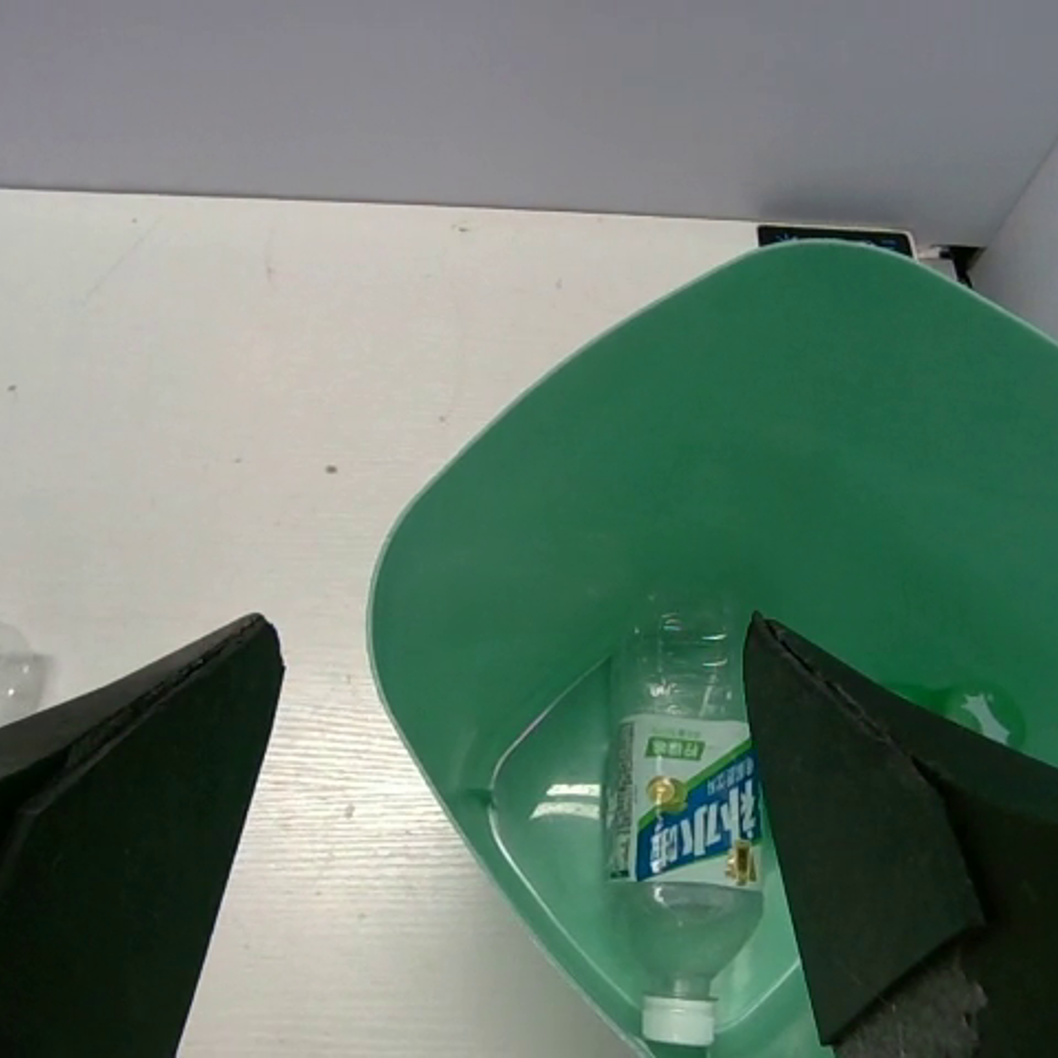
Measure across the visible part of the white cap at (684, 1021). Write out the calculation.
Physical size ≈ 3.0 cm
Endpoints: (641, 1018), (712, 1023)
Apparent size = √((712 − 641)² + (1023 − 1018)²) = 71 px
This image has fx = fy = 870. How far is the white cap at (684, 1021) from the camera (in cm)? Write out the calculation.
Depth = focal length × physical size / apparent size = 870 × 3.0 / 71 = 36.8 cm
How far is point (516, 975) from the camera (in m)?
0.398
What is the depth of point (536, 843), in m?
0.420
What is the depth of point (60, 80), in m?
0.524
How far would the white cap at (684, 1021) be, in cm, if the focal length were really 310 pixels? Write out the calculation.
Depth = focal length × physical size / apparent size = 310 × 3.0 / 71 = 13.1 cm
